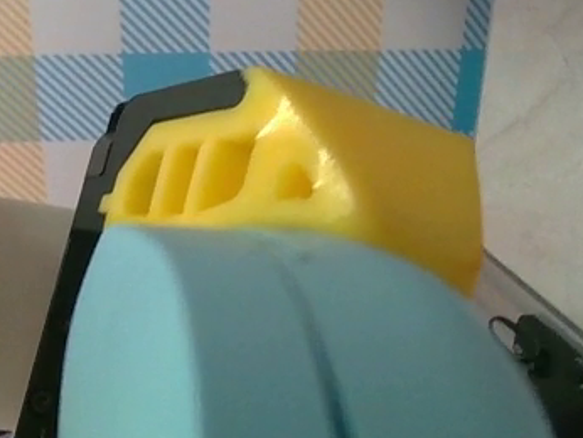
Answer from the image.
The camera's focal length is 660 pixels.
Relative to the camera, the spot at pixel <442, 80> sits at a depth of 721 millimeters.
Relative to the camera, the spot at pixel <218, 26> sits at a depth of 654 millimeters.
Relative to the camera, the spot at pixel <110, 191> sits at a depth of 111 millimeters.
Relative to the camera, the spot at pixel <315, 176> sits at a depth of 71 millimeters.
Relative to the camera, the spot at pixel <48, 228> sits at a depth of 136 millimeters.
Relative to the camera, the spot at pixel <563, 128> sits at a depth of 526 millimeters.
